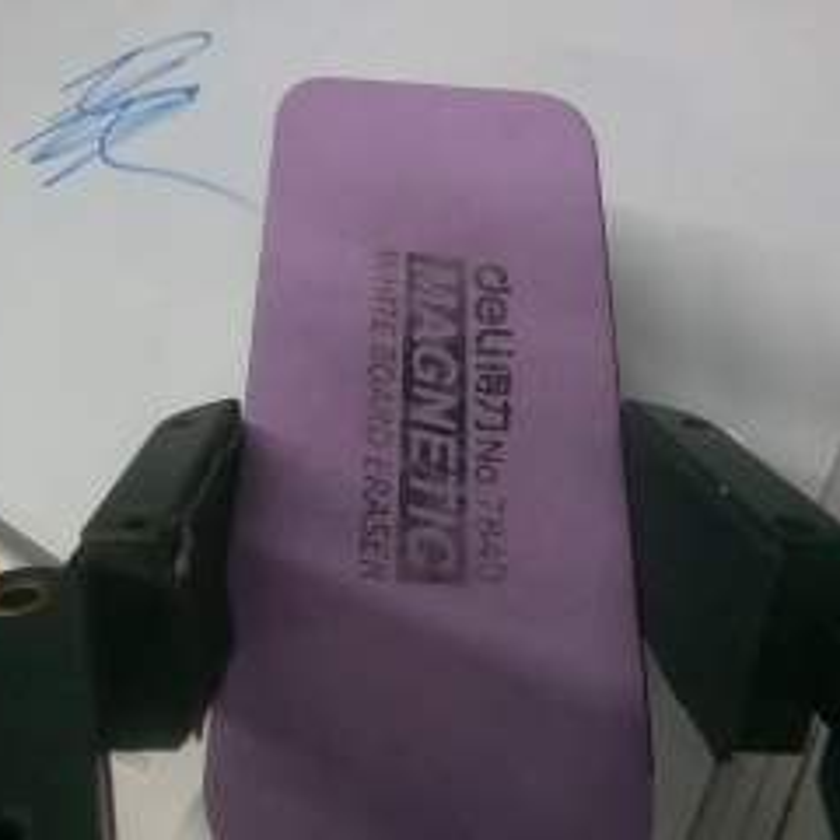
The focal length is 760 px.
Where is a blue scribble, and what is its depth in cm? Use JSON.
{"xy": [124, 106], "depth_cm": 25.4}
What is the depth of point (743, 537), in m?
0.069
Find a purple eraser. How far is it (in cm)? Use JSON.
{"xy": [432, 708], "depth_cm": 8.0}
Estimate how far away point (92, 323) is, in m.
0.216
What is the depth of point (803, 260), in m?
0.151
